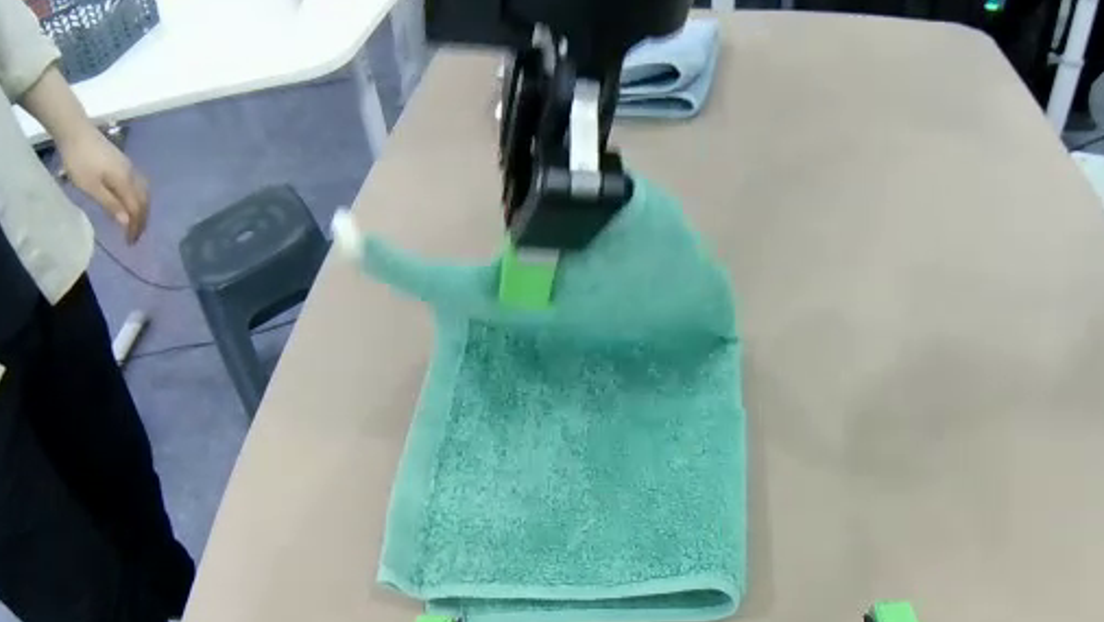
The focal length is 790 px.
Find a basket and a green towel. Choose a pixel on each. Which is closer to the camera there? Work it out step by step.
Basket: pixel (94, 14), depth ~ 87.8 cm
Green towel: pixel (570, 483), depth ~ 40.3 cm
Comparison: 40.3 < 87.8
Answer: green towel
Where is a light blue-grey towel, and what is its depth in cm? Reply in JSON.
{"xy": [668, 73], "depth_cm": 64.8}
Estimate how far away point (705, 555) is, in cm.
37.5
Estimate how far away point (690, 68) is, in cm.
64.0
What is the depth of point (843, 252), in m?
0.52
